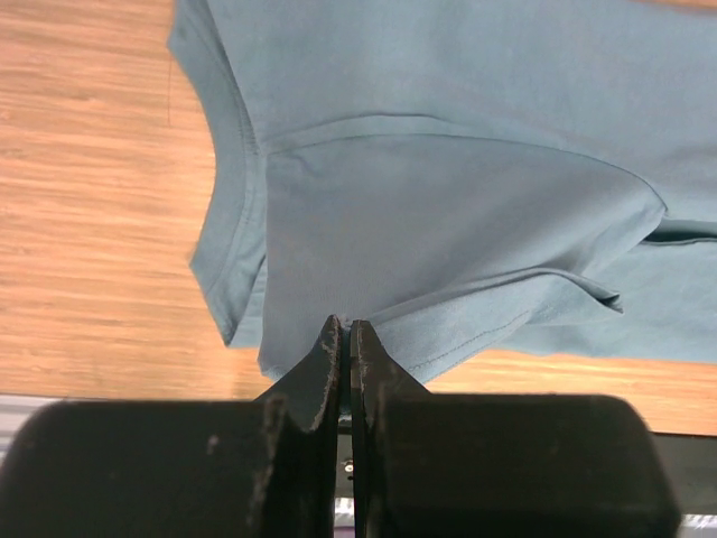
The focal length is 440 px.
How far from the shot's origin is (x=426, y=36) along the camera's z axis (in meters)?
0.247

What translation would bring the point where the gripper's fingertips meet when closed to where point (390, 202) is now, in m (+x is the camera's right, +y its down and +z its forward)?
(0.023, -0.062, 0.130)

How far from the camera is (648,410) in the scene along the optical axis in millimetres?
404

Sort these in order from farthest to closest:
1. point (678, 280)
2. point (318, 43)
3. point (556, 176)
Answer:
point (678, 280), point (556, 176), point (318, 43)

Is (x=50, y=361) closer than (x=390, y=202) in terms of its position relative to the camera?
No

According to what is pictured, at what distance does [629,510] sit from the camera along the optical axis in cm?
2.9

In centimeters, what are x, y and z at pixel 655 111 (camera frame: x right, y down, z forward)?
(18.3, -9.9, 26.8)

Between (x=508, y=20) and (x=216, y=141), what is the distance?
18.7 cm

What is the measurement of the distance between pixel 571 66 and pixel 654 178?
94mm

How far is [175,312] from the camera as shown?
1.099 feet

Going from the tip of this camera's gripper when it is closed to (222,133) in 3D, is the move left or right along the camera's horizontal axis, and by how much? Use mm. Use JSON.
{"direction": "left", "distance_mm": 83}

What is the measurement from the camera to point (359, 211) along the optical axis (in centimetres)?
28.1

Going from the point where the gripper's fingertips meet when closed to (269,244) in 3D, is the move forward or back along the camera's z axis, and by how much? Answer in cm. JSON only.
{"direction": "forward", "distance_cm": 14.3}

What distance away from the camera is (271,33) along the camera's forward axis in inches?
9.82

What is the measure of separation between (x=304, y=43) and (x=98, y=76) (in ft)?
0.413

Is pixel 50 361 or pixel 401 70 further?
pixel 50 361

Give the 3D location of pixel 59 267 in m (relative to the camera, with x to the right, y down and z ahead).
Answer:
(-0.216, -0.003, 0.314)

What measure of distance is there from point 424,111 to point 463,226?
0.075 m

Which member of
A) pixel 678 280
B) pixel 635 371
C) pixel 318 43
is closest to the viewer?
pixel 318 43

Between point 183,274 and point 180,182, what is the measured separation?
69mm

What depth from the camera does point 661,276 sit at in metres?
0.334

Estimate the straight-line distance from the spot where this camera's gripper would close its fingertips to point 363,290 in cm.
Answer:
12.5

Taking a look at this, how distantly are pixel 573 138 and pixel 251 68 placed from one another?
0.203m

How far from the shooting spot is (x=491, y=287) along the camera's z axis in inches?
10.78

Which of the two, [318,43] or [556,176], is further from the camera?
[556,176]

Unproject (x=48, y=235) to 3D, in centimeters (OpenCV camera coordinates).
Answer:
(-21.7, -2.5, 30.3)

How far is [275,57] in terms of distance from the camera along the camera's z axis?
255 millimetres
